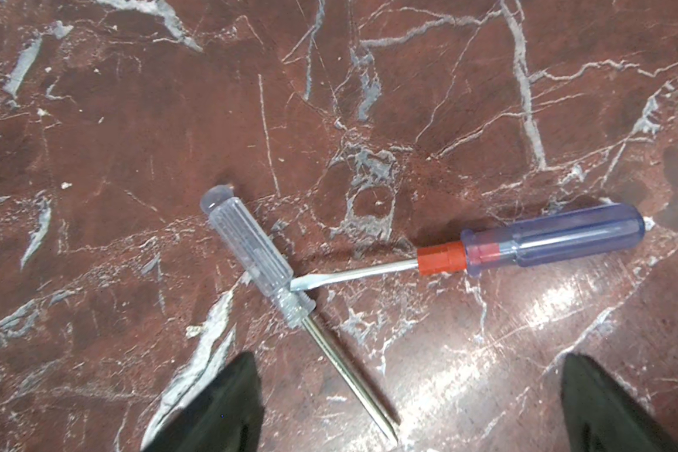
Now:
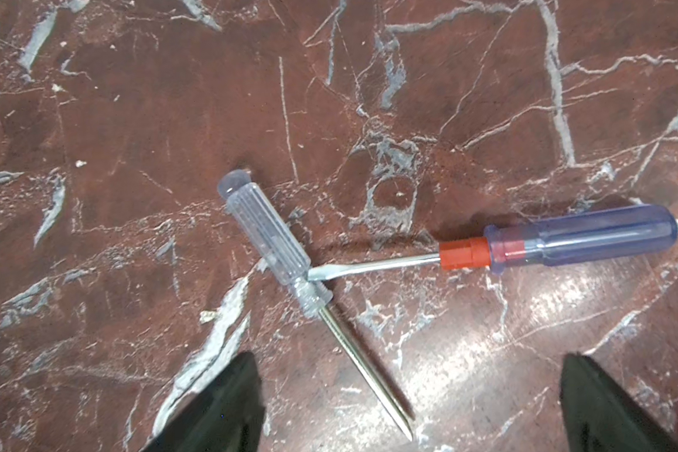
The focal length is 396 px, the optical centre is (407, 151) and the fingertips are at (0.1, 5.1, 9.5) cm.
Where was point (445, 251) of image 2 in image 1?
[422, 257]
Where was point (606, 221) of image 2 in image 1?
[578, 220]
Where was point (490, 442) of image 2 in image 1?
[474, 444]
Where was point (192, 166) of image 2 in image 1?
[176, 183]
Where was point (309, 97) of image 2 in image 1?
[289, 112]
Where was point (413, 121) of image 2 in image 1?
[390, 132]
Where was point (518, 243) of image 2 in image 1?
[493, 246]
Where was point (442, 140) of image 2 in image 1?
[418, 149]
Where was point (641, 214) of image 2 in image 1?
[611, 212]
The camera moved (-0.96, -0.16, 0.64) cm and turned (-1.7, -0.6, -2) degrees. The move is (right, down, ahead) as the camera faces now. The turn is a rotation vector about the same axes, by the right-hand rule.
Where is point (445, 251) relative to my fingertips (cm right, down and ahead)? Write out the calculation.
Same point in image 1: (422, 257)
Lens distortion: small
Without the rotation = (422, 257) rotated by (1.7, 0.6, 2) degrees = (423, 245)
Shift in x = 423 - 445 = -22 px
Pixels from centre = 423 - 407 = 16 px
Depth = (focal length × move right - pixels from centre × move ahead) / shift = (396 × (-0.96) - 16 × 0.64) / (-22) = (-380.16 - 10.24) / (-22) = -390.4 / (-22) = 17.7 cm
Right of the camera ≈ 1.7 cm
Down from the camera ≈ 4.2 cm
Offset = (right, down, depth) - fingertips = (1.7, 4.2, 17.7) - (0.1, 5.1, 9.5) = (1.6, -0.9, 8.2) cm
Would closing now pinch that exact spot? no
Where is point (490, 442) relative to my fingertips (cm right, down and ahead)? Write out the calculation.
Same point in image 1: (474, 444)
Lens distortion: small
Without the rotation = (474, 444) rotated by (1.7, 0.6, 2) degrees = (467, 429)
Shift in x = 467 - 490 = -23 px
Pixels from centre = 467 - 407 = 60 px
Depth = (focal length × move right - pixels from centre × move ahead) / shift = (396 × (-0.96) - 60 × 0.64) / (-23) = (-380.16 - 38.4) / (-23) = -418.56 / (-23) = 18.2 cm
Right of the camera ≈ 3.8 cm
Down from the camera ≈ 12.5 cm
Offset = (right, down, depth) - fingertips = (3.8, 12.5, 18.2) - (0.1, 5.1, 9.5) = (3.7, 7.4, 8.7) cm
Would closing now pinch that exact spot? no
